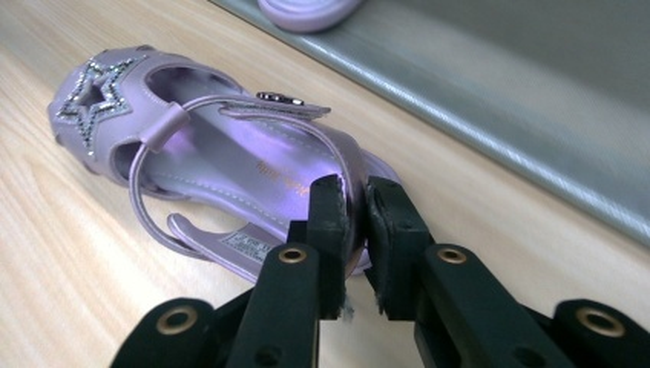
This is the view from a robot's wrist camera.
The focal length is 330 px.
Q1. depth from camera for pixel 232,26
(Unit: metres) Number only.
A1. 0.21

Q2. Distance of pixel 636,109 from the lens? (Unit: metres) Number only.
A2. 0.16

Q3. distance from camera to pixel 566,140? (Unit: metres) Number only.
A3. 0.16

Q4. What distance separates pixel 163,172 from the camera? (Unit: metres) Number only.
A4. 0.15

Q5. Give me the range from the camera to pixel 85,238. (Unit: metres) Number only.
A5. 0.17

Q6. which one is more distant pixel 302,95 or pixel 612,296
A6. pixel 302,95

